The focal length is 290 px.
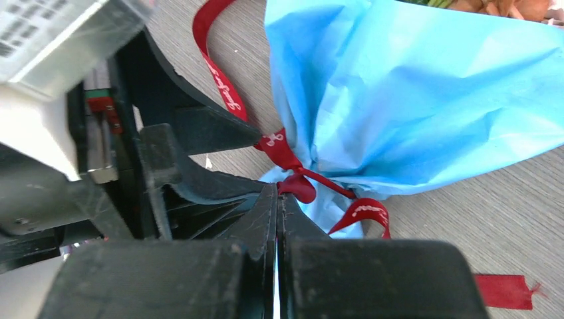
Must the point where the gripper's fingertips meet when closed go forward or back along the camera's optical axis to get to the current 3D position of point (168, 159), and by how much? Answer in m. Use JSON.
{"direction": "back", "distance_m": 0.056}

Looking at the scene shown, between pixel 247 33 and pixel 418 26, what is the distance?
19.2 centimetres

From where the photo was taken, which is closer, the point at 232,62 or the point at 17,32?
the point at 17,32

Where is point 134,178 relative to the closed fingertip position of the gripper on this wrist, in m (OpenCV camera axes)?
(-0.063, -0.009, -0.023)

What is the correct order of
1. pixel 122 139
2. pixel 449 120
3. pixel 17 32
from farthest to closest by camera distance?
1. pixel 449 120
2. pixel 122 139
3. pixel 17 32

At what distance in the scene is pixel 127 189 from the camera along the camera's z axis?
124mm

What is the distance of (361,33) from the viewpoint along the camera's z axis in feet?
0.573

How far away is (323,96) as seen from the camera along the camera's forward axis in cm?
19.5

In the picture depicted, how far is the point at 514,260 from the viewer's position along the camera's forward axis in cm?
22.2

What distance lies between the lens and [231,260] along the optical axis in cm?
3.4

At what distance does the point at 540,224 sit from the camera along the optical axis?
21.6 cm

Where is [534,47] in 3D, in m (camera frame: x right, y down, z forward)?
(0.136, -0.061, 0.155)

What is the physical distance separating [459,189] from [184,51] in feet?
1.047

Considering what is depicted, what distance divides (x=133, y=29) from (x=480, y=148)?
0.189 meters

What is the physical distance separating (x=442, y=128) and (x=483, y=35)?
56mm

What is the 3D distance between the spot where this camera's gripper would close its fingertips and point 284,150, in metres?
0.080

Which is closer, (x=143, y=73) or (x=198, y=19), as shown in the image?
(x=143, y=73)

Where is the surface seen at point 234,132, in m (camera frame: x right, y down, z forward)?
(-0.035, -0.020, 0.201)

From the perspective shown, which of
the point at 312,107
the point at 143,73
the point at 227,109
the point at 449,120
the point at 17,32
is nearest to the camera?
the point at 17,32

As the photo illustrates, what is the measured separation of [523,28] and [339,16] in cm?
10.3

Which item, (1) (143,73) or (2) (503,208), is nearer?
(1) (143,73)

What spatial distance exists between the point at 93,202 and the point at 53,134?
31 millimetres

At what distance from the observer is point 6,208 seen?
0.105m

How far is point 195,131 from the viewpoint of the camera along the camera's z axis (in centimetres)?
18.6

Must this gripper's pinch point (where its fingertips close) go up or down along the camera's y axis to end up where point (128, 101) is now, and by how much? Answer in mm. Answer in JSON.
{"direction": "up", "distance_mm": 43}

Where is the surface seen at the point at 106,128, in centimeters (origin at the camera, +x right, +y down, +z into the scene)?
(-6.3, -1.2, 10.1)

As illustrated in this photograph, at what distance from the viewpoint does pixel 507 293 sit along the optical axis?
0.733ft
